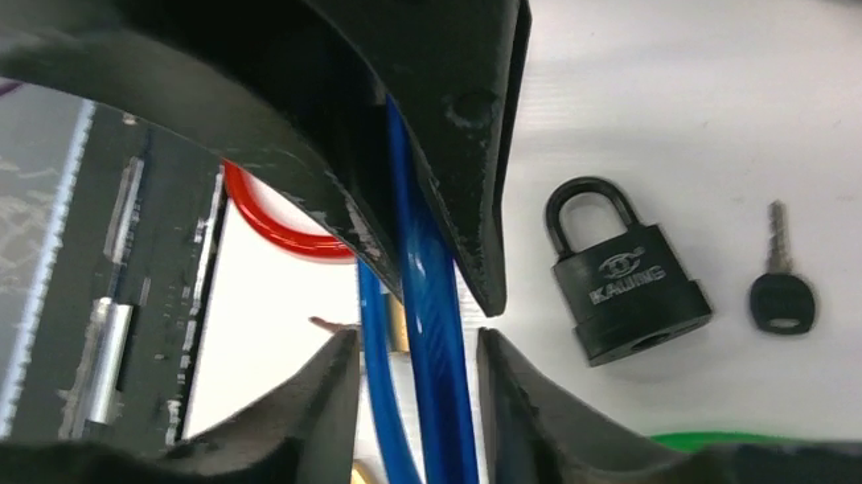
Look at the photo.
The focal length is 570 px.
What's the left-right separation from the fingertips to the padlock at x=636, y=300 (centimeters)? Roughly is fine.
Estimate: 9 centimeters to the right.
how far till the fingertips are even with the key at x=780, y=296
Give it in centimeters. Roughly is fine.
7 centimeters forward.
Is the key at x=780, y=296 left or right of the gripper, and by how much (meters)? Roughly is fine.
Roughly 0.16 meters to the right.
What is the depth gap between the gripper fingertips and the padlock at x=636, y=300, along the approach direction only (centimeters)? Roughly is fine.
The padlock at x=636, y=300 is 6 centimeters ahead.
